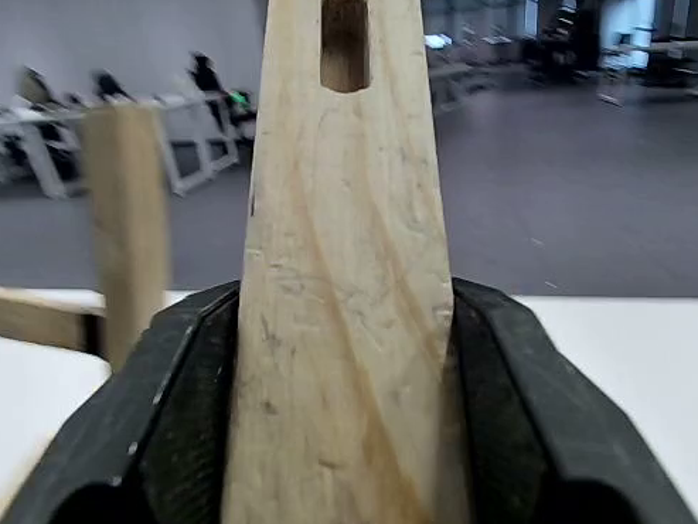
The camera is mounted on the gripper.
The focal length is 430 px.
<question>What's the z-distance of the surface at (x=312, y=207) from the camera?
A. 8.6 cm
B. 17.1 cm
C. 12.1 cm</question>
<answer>A</answer>
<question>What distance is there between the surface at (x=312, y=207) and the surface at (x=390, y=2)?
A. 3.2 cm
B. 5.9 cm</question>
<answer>B</answer>
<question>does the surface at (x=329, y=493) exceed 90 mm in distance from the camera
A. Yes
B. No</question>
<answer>B</answer>
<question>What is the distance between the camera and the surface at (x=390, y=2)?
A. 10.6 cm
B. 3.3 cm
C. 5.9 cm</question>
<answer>A</answer>
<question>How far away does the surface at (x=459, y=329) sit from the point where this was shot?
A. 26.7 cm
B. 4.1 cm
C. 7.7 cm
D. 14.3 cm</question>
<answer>C</answer>
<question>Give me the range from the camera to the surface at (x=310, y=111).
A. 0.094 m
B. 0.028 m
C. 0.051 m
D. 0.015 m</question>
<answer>A</answer>
